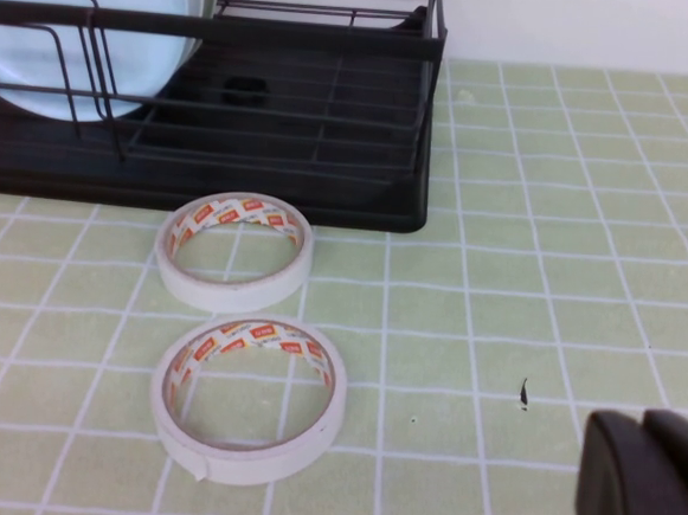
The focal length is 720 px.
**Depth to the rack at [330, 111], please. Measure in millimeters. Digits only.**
554

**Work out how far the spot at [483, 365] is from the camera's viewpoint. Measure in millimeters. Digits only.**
387

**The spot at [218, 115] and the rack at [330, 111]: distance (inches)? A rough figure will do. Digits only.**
3

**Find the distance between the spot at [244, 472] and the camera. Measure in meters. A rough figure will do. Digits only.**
0.32

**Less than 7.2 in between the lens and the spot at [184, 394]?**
nope

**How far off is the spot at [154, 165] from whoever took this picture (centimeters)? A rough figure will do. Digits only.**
47

